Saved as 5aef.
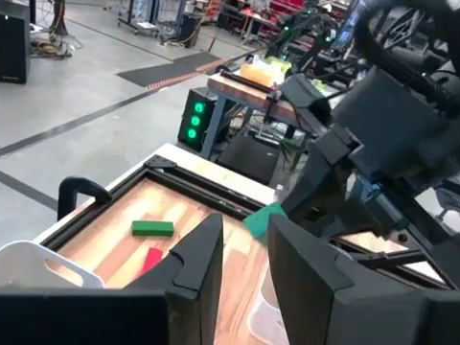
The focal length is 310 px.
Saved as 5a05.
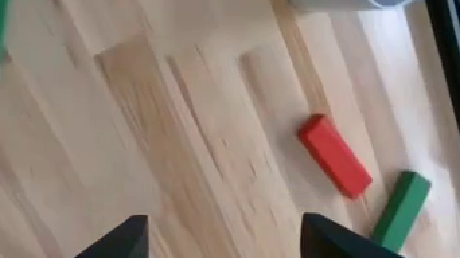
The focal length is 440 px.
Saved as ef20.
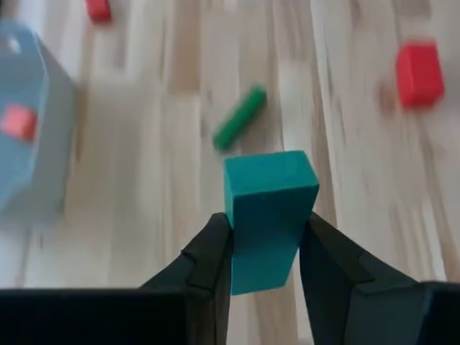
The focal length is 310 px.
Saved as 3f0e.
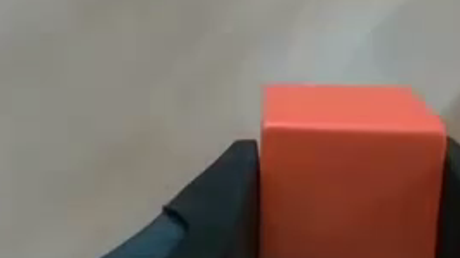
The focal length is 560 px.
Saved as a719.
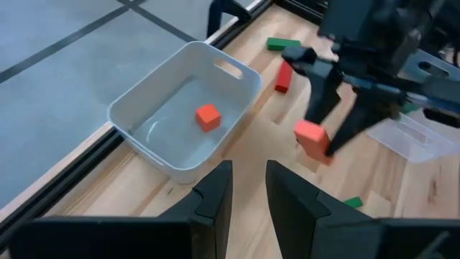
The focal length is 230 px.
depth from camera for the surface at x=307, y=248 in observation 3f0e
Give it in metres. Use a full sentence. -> Seen from the camera, the surface at x=307, y=248 in observation 3f0e lies at a depth of 0.1m.
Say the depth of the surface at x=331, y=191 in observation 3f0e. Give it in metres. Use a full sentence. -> The surface at x=331, y=191 in observation 3f0e lies at roughly 0.1m from the camera.
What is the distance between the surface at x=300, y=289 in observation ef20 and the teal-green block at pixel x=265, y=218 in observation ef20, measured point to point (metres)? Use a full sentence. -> The distance separating the surface at x=300, y=289 in observation ef20 and the teal-green block at pixel x=265, y=218 in observation ef20 is roughly 0.2m.
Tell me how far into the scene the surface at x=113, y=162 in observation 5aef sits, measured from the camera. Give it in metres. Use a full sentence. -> The distance between the lens and the surface at x=113, y=162 in observation 5aef is 2.3m.
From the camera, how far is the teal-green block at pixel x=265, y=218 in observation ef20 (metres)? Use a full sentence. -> The camera is separated from the teal-green block at pixel x=265, y=218 in observation ef20 by 0.1m.
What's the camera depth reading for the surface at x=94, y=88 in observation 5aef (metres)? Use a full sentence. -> In camera coordinates, the surface at x=94, y=88 in observation 5aef has a depth of 3.3m.
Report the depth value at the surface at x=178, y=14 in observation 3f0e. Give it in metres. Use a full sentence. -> From where the picture was taken, the surface at x=178, y=14 in observation 3f0e is about 0.2m away.
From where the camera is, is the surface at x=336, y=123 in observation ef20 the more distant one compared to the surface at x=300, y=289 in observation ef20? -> Yes.
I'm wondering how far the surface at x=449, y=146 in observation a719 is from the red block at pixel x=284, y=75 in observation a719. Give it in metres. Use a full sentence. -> The actual distance between the red block at pixel x=284, y=75 in observation a719 and the surface at x=449, y=146 in observation a719 is close to 0.3m.
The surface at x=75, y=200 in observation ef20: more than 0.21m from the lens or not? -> Yes.
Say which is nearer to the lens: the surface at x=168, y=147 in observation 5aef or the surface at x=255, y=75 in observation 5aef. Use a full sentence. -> From the camera's viewpoint, the closer of the surface at x=168, y=147 in observation 5aef and the surface at x=255, y=75 in observation 5aef is the surface at x=168, y=147 in observation 5aef.
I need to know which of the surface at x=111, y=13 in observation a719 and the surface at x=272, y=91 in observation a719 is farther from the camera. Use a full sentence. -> Ranking the surface at x=111, y=13 in observation a719 and the surface at x=272, y=91 in observation a719 by depth, the farther comes out as the surface at x=111, y=13 in observation a719.
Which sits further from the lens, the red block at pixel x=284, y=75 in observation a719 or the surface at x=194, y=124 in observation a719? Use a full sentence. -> Looking at the surface at x=194, y=124 in observation a719 and the red block at pixel x=284, y=75 in observation a719, the one further back is the red block at pixel x=284, y=75 in observation a719.
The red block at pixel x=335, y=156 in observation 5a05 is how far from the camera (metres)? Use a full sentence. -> The red block at pixel x=335, y=156 in observation 5a05 sits 0.4m from the camera.
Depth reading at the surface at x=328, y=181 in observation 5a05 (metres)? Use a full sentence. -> From the lens, the surface at x=328, y=181 in observation 5a05 is about 0.4m away.
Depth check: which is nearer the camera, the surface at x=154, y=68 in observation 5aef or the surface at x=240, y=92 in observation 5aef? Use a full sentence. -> Of the surface at x=240, y=92 in observation 5aef and the surface at x=154, y=68 in observation 5aef, the one nearer the lens is the surface at x=240, y=92 in observation 5aef.
